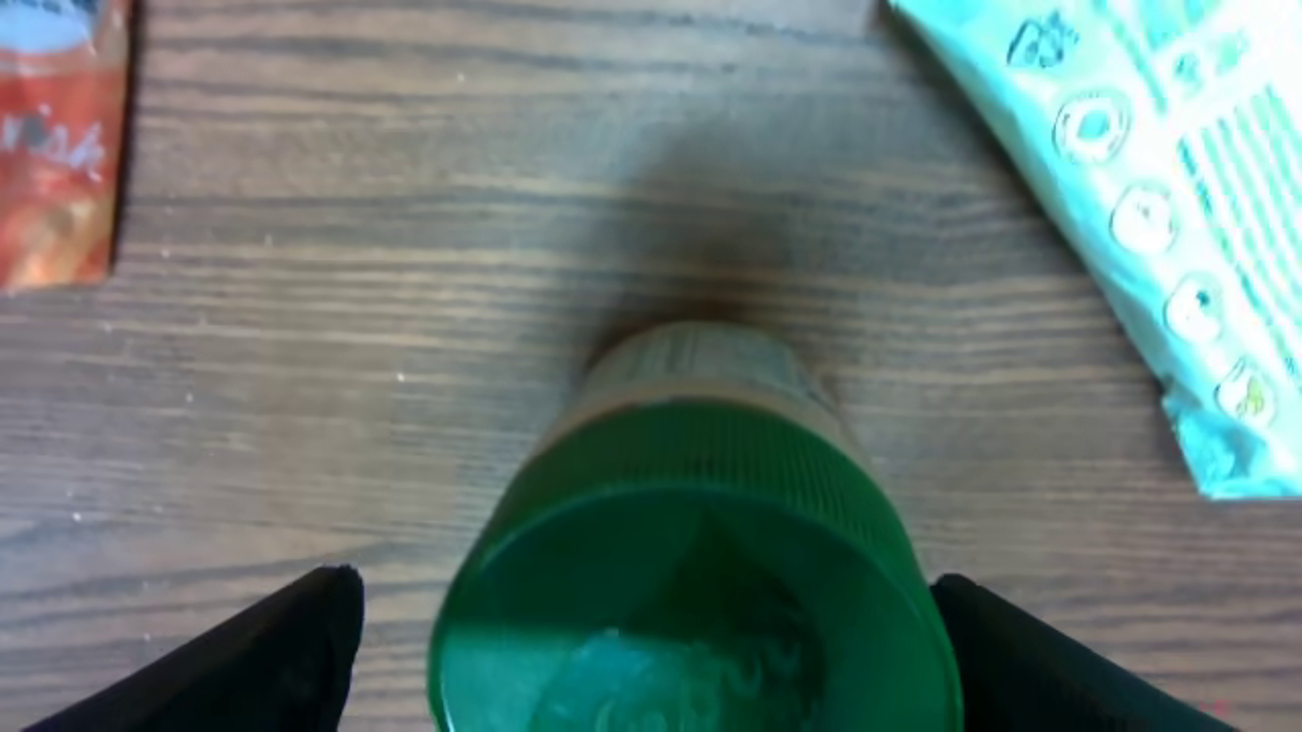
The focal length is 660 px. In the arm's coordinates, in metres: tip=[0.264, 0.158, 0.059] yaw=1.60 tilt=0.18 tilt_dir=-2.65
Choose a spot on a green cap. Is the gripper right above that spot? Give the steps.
Green cap: at (692, 590)
Where the gripper would land: (643, 605)
Error right in the picture ~ 0.007 m
Error up in the picture ~ 0.016 m
Picture right, in the arm's axes = (cos(yaw), sin(yaw)) = (cos(1.60), sin(1.60)) = (-0.029, 1.000)
Picture up, in the arm's axes = (-sin(yaw), cos(yaw)) = (-1.000, -0.029)
Move = error right * picture right + error up * picture up = 0.007 * (-0.029, 1.000) + 0.016 * (-1.000, -0.029) = (-0.016, 0.007) m
New position = tip + move = (0.264, 0.158) + (-0.016, 0.007) = (0.248, 0.165) m
Length of the move = sqrt((-0.016)**2 + 0.007**2) = 0.017 m
Lined up (within 0.02 m)? 0.017 < 0.02, so yes
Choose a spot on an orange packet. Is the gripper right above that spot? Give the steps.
Orange packet: at (60, 141)
Where the gripper would land: (643, 605)
Error right in the picture ~ -0.129 m
Error up in the picture ~ 0.068 m
Picture right, in the arm's axes = (cos(yaw), sin(yaw)) = (cos(1.60), sin(1.60)) = (-0.029, 1.000)
Picture up, in the arm's axes = (-sin(yaw), cos(yaw)) = (-1.000, -0.029)
Move = error right * picture right + error up * picture up = -0.129 * (-0.029, 1.000) + 0.068 * (-1.000, -0.029) = (-0.064, -0.131) m
New position = tip + move = (0.264, 0.158) + (-0.064, -0.131) = (0.200, 0.027) m
Length of the move = sqrt((-0.064)**2 + (-0.131)**2) = 0.146 m
Lined up (within 0.02 m)? 0.146 >= 0.02, so no
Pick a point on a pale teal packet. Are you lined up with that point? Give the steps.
Pale teal packet: at (1140, 204)
Where the gripper would land: (643, 605)
Error right in the picture ~ 0.084 m
Error up in the picture ~ 0.056 m
Picture right, in the arm's axes = (cos(yaw), sin(yaw)) = (cos(1.60), sin(1.60)) = (-0.029, 1.000)
Picture up, in the arm's axes = (-sin(yaw), cos(yaw)) = (-1.000, -0.029)
Move = error right * picture right + error up * picture up = 0.084 * (-0.029, 1.000) + 0.056 * (-1.000, -0.029) = (-0.058, 0.082) m
New position = tip + move = (0.264, 0.158) + (-0.058, 0.082) = (0.206, 0.240) m
Length of the move = sqrt((-0.058)**2 + 0.082**2) = 0.100 m
Lined up (within 0.02 m)? 0.100 >= 0.02, so no
